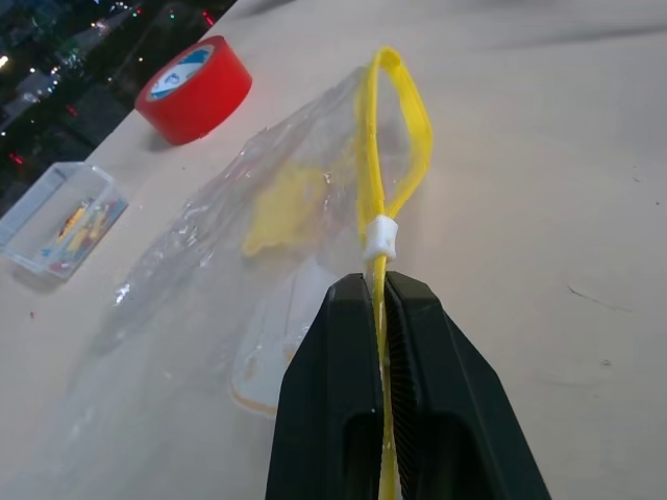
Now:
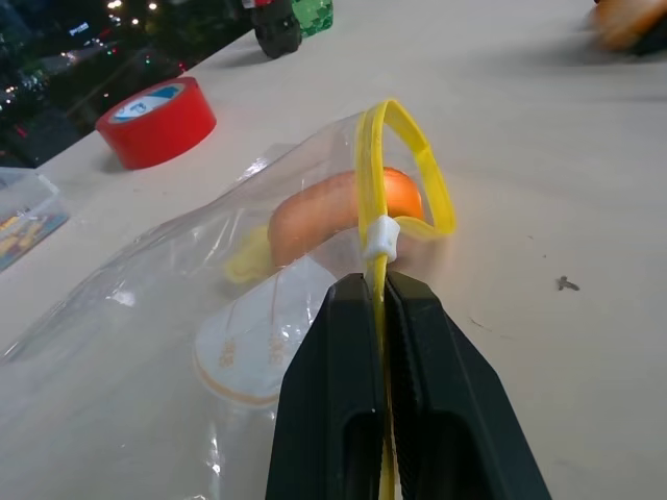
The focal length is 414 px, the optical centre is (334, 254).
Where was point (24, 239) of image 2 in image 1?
[93, 230]
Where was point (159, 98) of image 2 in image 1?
[191, 64]
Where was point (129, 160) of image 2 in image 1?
[172, 136]
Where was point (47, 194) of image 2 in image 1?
[104, 183]
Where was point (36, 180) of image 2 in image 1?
[92, 172]
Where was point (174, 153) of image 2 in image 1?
[214, 122]
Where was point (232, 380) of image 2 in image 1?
hidden
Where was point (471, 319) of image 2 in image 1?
[558, 293]
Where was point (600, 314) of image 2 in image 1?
out of view
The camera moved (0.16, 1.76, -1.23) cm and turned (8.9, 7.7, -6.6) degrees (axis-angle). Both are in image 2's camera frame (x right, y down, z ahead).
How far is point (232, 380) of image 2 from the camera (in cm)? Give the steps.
Match in image 1: hidden, so can't triangulate
Estimated depth ≈ 16.3 cm
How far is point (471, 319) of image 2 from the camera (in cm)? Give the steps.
Match in image 1: (558, 293)
Lens distortion: small
With the camera's turn undone = (558, 293) rotated by (-8.9, -7.7, 6.6) degrees = (487, 377)
Parallax in y = 377 − 319 = 58 px
Pixels from centre = 377 − 254 = 123 px
Depth = (focal length × move down − pixels from centre × move ahead) / parallax = (414 × 1.76 − 123 × (-1.23)) / 58 = (728.64 − (-151.29)) / 58 = 879.93 / 58 = 15.2 cm
